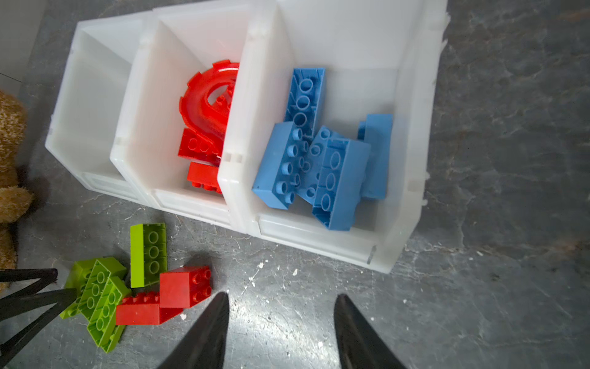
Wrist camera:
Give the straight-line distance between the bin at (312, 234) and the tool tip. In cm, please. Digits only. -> 7.0
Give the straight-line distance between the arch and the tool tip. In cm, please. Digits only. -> 20.3
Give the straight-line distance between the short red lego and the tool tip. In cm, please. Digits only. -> 15.3
